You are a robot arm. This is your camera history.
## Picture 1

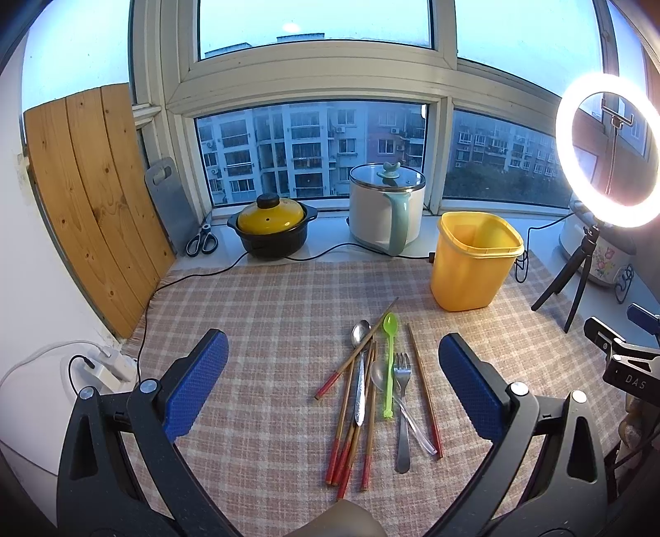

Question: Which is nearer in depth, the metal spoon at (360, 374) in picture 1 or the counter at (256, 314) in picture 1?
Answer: The metal spoon

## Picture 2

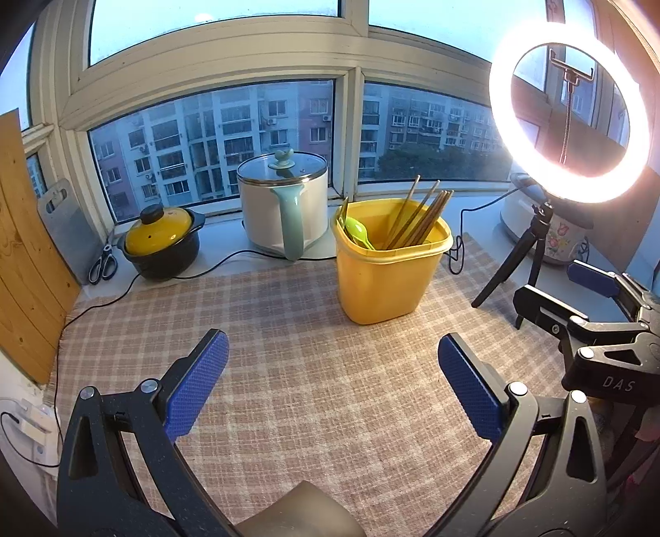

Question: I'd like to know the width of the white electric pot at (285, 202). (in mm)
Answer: 153 millimetres

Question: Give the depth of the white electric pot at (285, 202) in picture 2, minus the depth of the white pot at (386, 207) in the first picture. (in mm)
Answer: -107 millimetres

